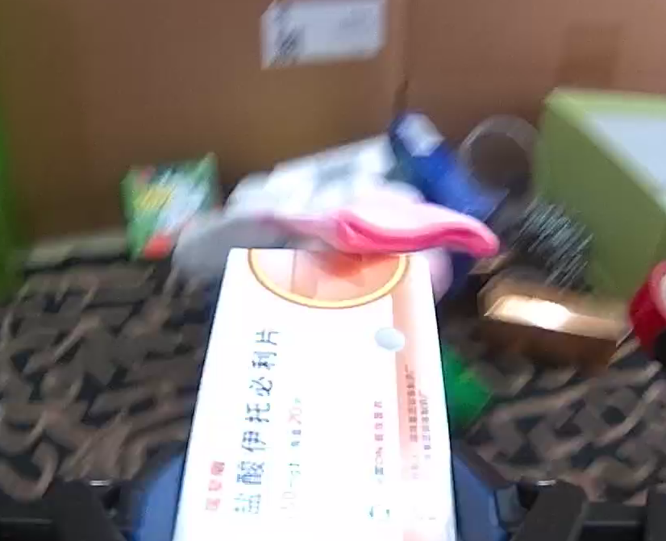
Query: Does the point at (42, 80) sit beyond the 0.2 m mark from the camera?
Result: Yes
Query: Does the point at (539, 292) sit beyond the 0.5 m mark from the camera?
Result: No
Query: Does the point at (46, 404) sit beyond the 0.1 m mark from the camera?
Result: Yes
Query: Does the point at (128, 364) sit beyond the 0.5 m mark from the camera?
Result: No
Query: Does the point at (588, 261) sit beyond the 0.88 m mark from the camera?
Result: No
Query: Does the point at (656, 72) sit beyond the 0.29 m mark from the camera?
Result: Yes
